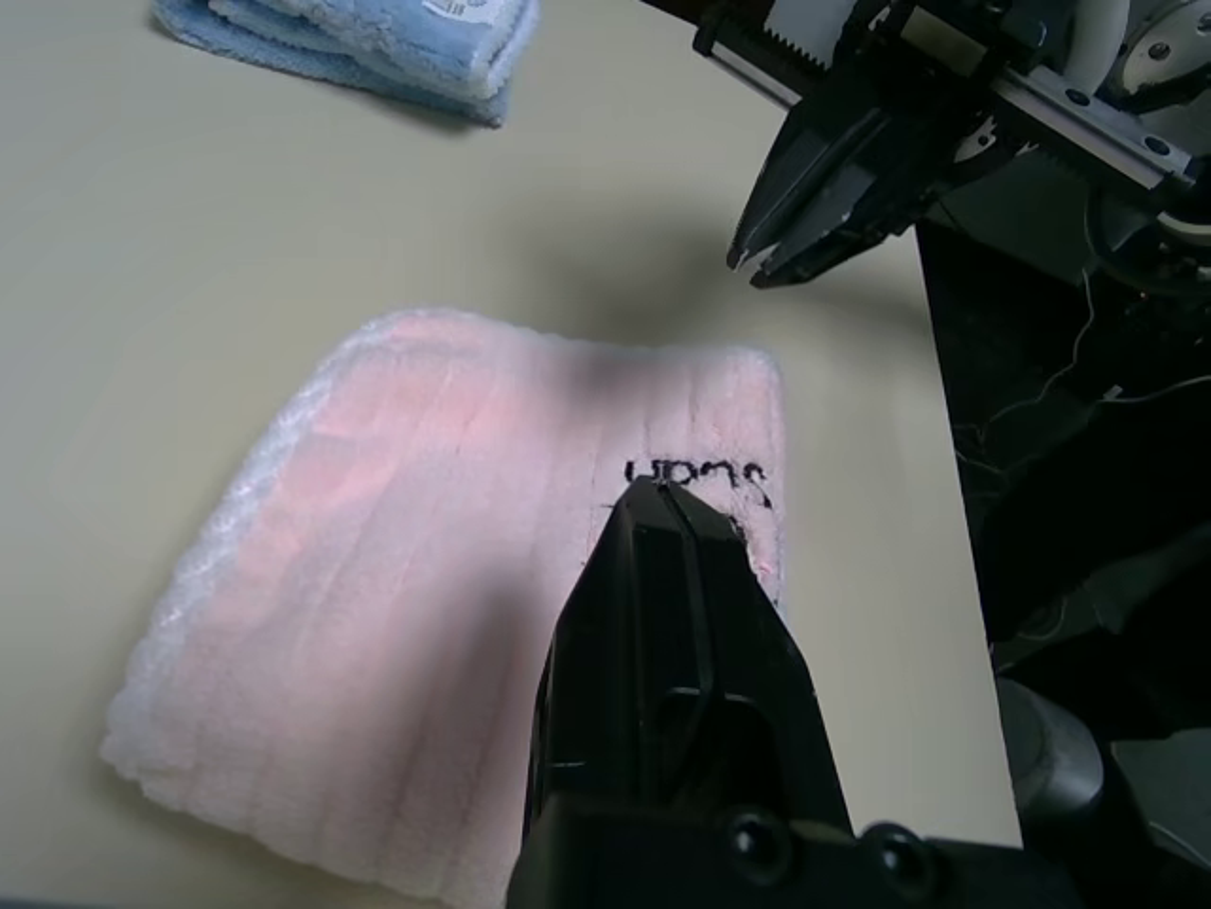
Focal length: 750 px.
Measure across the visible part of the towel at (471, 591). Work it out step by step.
Real size ≈ 17.8 cm
Edge pixels: (296, 859), (630, 349)
Apparent size = √((630 - 296)² + (859 - 349)²) = 610 px
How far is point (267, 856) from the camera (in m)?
0.162
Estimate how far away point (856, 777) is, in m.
0.213
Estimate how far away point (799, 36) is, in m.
0.207
